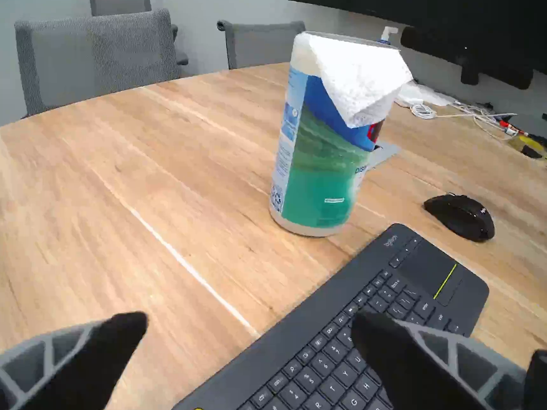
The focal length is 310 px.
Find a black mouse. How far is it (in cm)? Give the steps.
Position in the image: (464, 215)
Edges: (431, 198), (494, 232)
Apparent size = √((494 − 431)² + (232 − 198)²) = 72 px
True size ≈ 10.1 cm
Depth = focal length × true size / apparent size = 310 × 10.1 / 72 = 43.5 cm
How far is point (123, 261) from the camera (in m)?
0.328
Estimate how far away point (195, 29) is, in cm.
197.2
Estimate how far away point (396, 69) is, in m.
0.244
